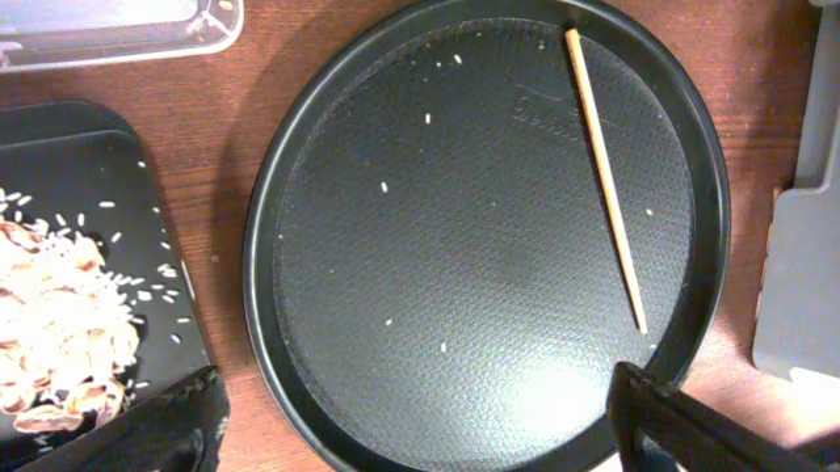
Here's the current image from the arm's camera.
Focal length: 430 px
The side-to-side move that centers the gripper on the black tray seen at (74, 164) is 7.2 inches left.
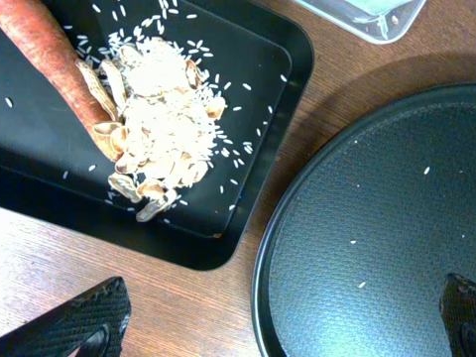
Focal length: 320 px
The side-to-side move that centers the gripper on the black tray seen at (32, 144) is 7.6 inches left.
